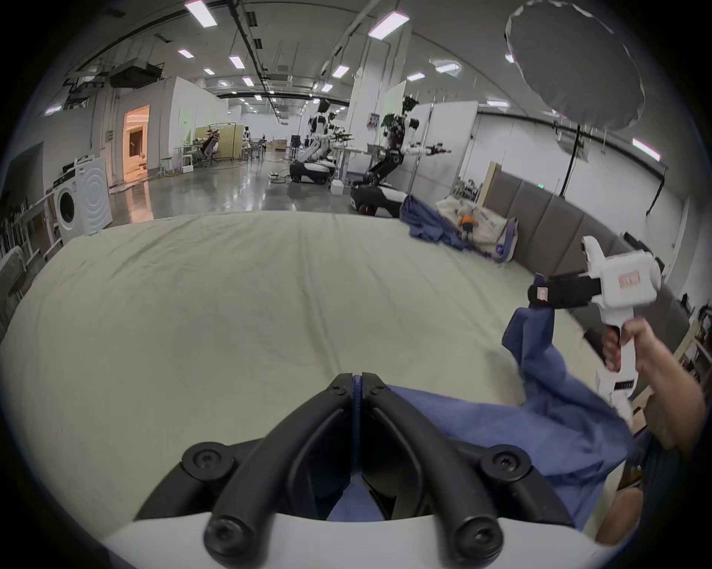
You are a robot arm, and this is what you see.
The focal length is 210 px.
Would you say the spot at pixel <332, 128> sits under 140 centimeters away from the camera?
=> No
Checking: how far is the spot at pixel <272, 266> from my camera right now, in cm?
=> The spot at pixel <272, 266> has a depth from the camera of 39.4 centimeters.
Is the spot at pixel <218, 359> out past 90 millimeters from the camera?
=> Yes
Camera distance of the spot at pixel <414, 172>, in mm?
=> The spot at pixel <414, 172> lies at roughly 2991 millimeters from the camera.
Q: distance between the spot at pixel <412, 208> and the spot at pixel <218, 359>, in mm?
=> The estimated distance from the spot at pixel <218, 359> to the spot at pixel <412, 208> is 793 millimeters.
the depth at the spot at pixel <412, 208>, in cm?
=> The estimated depth of the spot at pixel <412, 208> from the camera is 77.6 centimeters.
